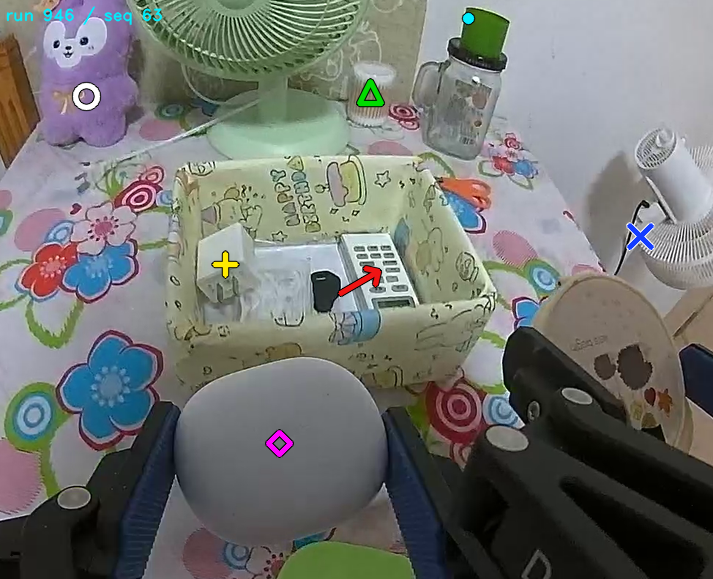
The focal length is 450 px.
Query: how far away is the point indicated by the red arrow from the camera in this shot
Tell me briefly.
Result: Depth: 14.2 inches.
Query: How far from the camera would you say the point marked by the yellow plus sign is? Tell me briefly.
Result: Maybe 11.8 inches.
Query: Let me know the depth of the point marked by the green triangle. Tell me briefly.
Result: Approximately 20.7 inches.
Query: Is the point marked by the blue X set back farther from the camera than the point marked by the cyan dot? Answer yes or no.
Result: yes
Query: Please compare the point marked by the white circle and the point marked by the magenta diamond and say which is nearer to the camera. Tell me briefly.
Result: The point marked by the magenta diamond, I think.
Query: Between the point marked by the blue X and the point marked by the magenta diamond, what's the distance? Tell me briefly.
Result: Just about 32.7 inches.
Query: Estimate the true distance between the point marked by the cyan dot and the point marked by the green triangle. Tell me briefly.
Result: ~6.3 inches
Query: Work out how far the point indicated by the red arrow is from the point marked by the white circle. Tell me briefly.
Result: approx 15.4 inches
